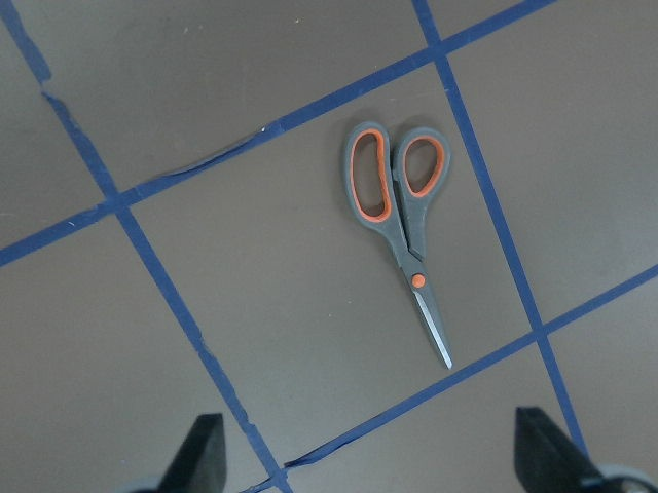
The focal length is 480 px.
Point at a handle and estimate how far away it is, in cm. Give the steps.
Position in the image: (387, 223)
Endpoints: (348, 198), (393, 191)
Span in the image = √((393 - 348)² + (198 - 191)²) = 46 px
Real span ≈ 3.2 cm
Distance = focal length · real span / span in the image = 480 · 3.2 / 46 = 33.4 cm
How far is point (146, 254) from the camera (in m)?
0.319
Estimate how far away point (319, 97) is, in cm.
32.0
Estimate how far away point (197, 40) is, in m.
0.299
